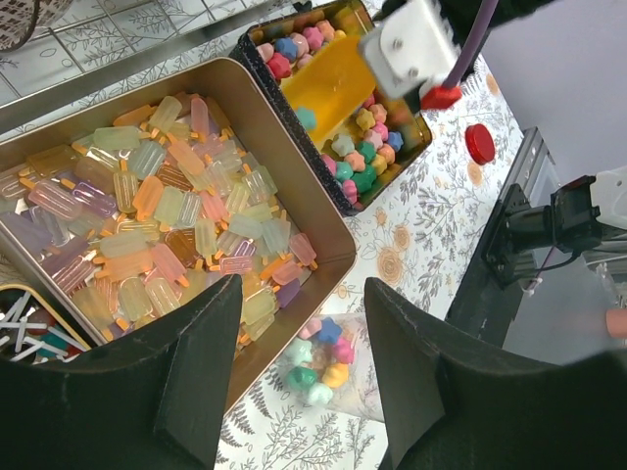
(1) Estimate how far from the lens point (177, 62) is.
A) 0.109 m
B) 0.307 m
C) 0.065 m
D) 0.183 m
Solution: B
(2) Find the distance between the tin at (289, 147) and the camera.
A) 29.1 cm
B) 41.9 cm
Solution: A
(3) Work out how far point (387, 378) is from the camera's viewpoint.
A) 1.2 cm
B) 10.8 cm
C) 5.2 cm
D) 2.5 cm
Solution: B
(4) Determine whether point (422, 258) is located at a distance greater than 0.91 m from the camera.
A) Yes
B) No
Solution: B
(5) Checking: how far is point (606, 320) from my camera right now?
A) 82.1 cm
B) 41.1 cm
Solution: A
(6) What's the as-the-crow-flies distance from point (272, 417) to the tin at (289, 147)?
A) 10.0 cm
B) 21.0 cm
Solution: B
